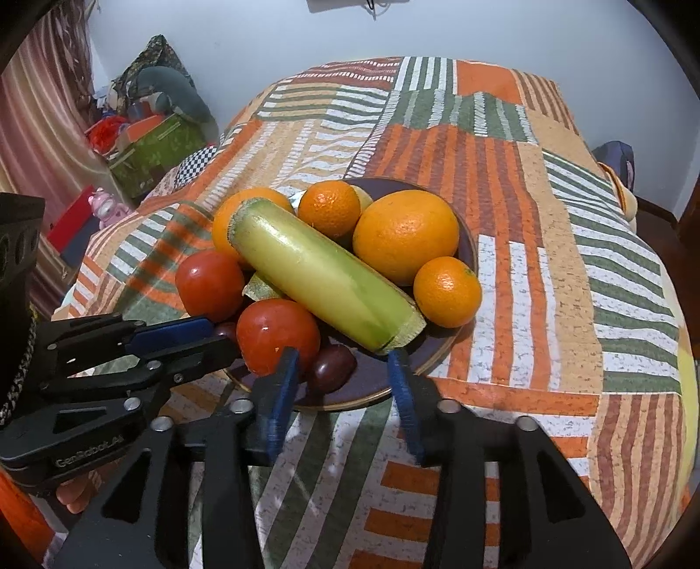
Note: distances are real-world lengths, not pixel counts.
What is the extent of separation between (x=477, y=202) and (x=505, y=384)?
0.15 meters

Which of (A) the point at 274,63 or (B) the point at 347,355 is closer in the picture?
(B) the point at 347,355

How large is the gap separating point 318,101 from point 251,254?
330mm

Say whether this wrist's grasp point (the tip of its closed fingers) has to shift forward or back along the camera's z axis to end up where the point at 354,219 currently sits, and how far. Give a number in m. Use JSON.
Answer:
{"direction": "forward", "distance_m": 0.022}

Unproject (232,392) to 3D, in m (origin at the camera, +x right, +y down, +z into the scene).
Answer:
(-0.068, 0.063, 0.149)

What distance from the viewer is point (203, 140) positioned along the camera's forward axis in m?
1.28

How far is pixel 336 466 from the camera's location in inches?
4.35

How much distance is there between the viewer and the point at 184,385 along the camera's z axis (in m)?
0.16

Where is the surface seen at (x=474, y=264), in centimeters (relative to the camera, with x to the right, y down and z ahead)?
(7.7, -1.5, 14.4)

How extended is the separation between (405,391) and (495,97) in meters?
0.44

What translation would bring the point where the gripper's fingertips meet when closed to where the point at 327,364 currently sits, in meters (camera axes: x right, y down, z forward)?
(-0.009, 0.001, 0.003)

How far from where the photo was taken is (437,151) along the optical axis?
0.816ft

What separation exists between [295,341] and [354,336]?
2.9 centimetres

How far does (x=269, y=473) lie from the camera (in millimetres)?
114

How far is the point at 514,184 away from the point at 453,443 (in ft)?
0.81

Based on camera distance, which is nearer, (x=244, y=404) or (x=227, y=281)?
(x=244, y=404)

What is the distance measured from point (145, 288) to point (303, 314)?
21.5cm

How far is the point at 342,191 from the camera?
0.483 feet

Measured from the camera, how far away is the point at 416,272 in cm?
13.4

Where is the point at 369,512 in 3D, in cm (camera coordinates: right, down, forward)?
(1.2, 10.1, 9.2)

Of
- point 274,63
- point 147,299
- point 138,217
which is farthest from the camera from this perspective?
point 274,63

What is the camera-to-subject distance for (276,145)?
1.065 ft

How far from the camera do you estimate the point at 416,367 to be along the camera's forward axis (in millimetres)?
122

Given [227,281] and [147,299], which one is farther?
[147,299]

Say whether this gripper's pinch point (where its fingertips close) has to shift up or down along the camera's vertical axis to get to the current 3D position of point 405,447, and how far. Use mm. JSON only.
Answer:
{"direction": "down", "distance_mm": 37}

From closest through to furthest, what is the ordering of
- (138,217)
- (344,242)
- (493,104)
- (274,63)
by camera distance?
(344,242), (493,104), (138,217), (274,63)

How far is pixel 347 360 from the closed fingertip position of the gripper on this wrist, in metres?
0.006
